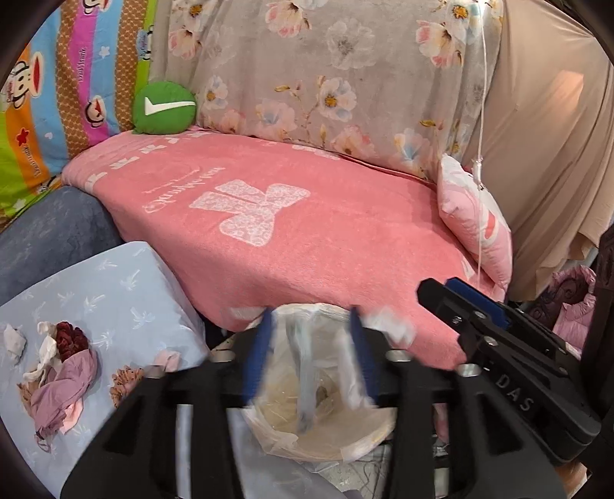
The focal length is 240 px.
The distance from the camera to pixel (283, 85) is 0.76 metres.
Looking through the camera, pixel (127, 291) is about 0.32 metres away.
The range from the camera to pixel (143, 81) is 0.72 metres.
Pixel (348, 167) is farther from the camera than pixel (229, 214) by 0.34 metres.
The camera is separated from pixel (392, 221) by 0.58 metres.
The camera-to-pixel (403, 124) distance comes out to 0.73 metres.
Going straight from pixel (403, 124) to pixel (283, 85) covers 0.49 metres.
